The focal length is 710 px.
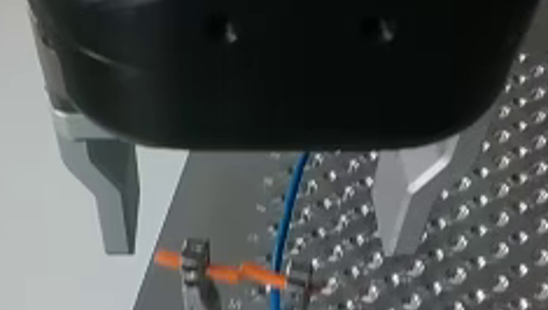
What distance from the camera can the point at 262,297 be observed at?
0.350 m

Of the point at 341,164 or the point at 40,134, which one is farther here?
the point at 40,134

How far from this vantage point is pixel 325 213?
384 millimetres

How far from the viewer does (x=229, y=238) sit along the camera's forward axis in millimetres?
372

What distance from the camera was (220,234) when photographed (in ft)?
1.225

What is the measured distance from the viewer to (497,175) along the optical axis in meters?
0.405

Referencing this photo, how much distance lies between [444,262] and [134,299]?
16.3 centimetres

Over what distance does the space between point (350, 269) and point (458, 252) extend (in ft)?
0.183

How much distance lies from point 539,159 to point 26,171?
298 mm

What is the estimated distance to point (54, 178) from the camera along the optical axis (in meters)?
0.421

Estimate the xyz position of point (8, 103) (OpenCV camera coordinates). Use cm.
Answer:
(-17.5, -3.4, 45.8)

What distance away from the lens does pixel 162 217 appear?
39.4cm

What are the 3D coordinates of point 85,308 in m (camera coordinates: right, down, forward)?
(-0.101, 0.082, 0.367)

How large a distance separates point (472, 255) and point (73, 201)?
0.225m

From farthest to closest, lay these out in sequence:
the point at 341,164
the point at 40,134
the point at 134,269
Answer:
the point at 40,134 > the point at 341,164 > the point at 134,269

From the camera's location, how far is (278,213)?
15.11 inches

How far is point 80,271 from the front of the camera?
1.252 feet

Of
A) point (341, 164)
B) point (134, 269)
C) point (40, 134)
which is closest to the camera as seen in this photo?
point (134, 269)

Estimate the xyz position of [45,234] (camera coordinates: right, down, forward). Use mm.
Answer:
(-131, 45, 394)

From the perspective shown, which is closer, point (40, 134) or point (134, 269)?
point (134, 269)

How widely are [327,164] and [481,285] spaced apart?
4.15 inches
